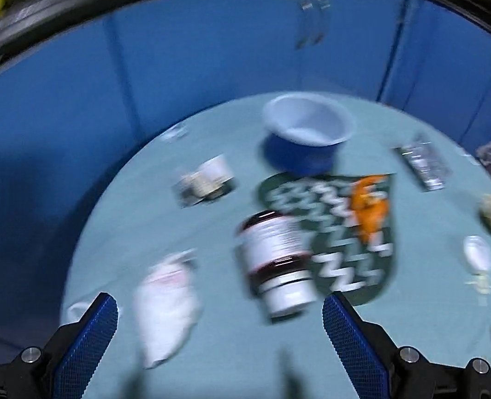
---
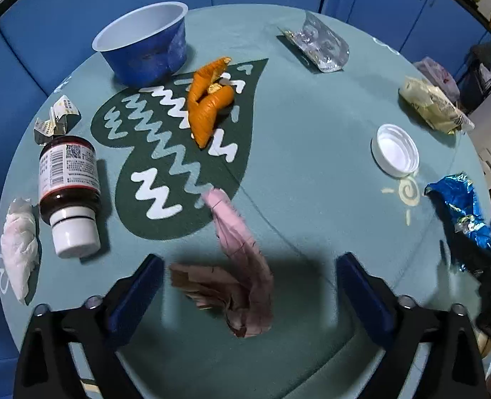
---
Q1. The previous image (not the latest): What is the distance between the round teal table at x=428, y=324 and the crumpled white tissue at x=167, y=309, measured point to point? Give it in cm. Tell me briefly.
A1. I'd say 20.8cm.

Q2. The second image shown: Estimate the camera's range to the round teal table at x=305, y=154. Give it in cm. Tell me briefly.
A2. Looks like 13.5cm.

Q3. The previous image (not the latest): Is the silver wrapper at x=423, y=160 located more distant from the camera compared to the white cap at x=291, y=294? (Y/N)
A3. Y

